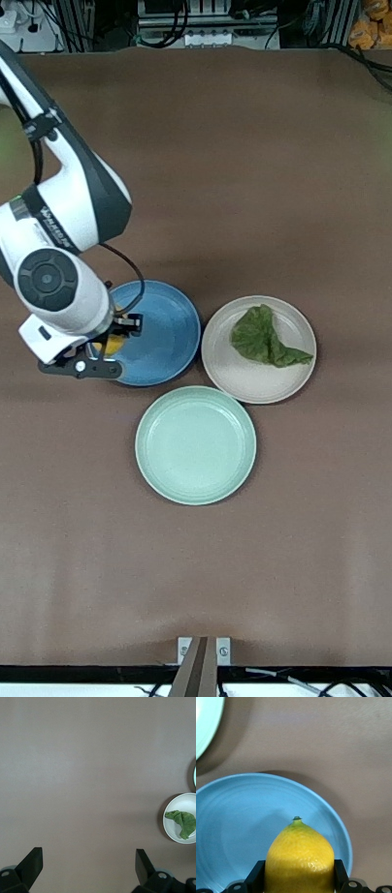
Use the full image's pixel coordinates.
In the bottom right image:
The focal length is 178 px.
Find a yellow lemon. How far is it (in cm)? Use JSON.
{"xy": [299, 865], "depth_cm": 13.1}
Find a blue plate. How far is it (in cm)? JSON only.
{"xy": [223, 829], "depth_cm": 20.5}
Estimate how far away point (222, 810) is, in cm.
19.5
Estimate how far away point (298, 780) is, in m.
0.19
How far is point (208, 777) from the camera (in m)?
0.19
